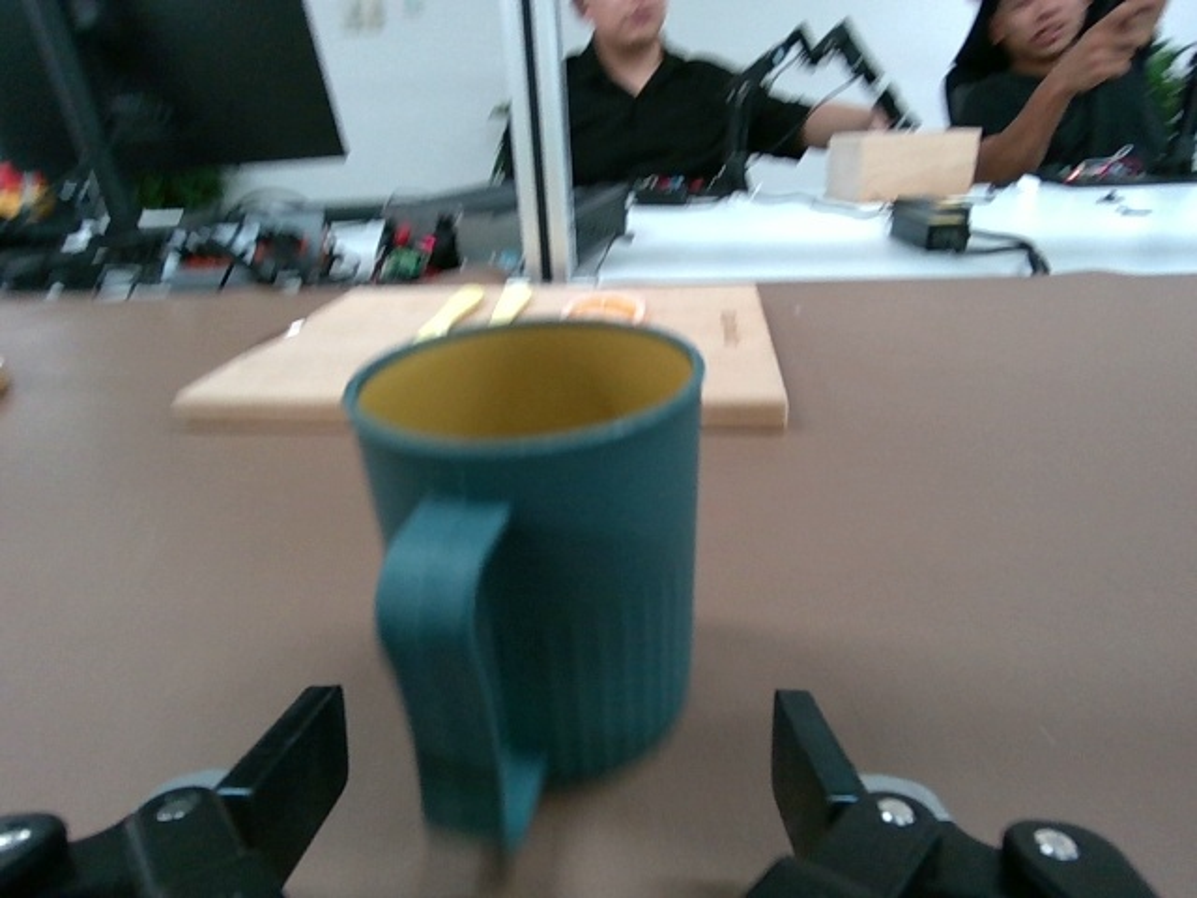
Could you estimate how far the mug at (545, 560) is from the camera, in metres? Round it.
0.14m.
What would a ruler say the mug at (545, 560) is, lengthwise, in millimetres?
119mm.
